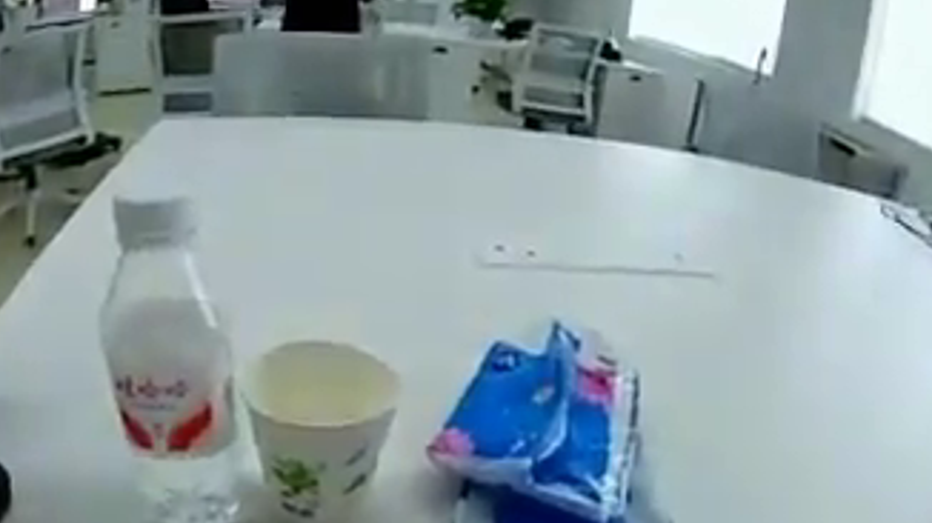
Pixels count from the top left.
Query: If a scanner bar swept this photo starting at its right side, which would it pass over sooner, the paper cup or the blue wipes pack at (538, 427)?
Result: The blue wipes pack.
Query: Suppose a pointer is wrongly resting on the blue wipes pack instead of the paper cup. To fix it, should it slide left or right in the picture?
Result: Left.
